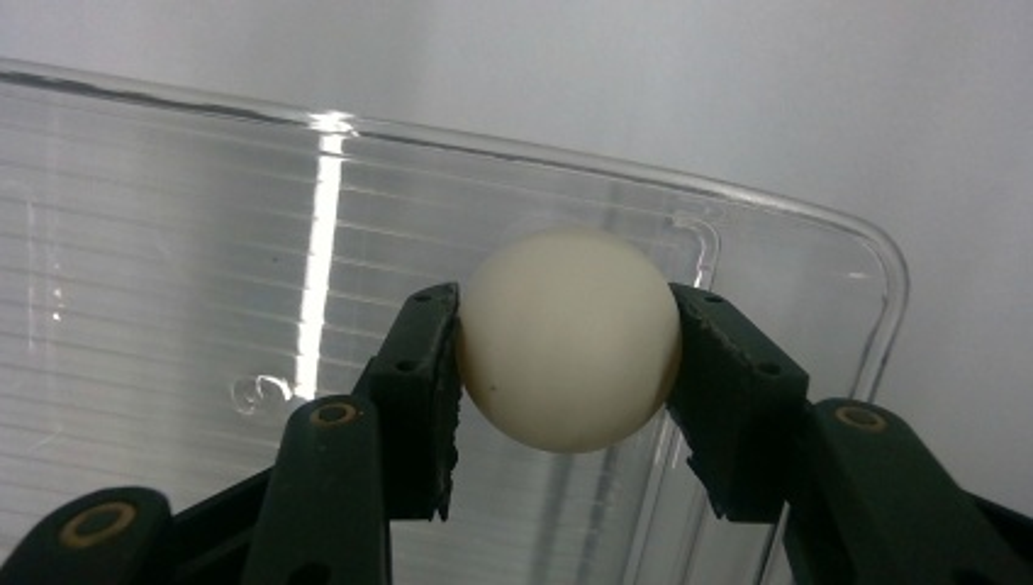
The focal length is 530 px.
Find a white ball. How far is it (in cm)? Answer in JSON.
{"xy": [568, 310], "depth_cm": 7.6}
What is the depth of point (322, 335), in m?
0.165
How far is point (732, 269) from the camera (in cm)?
15.8
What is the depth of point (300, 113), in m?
0.151
